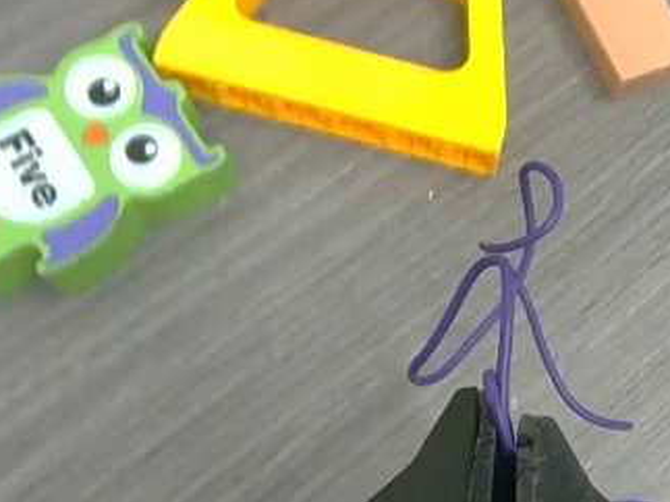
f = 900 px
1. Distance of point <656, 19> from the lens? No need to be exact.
255 mm
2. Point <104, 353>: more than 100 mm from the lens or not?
yes
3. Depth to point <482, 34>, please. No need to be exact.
253 mm
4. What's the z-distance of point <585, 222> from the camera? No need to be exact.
249 mm
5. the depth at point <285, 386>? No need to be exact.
240 mm
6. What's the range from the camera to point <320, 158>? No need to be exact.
261 mm
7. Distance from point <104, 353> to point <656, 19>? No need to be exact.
179 mm
